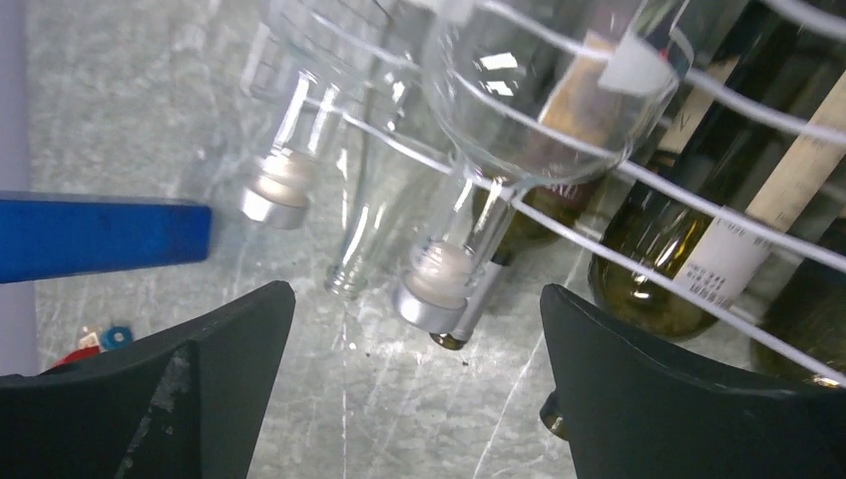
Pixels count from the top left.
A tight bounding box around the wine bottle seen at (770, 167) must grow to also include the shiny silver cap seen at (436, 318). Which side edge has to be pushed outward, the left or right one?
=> left
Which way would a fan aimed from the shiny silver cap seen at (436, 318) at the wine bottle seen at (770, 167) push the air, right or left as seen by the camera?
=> right
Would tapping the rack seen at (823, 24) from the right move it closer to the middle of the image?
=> yes
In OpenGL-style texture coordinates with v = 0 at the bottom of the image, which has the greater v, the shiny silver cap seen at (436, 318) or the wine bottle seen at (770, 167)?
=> the wine bottle
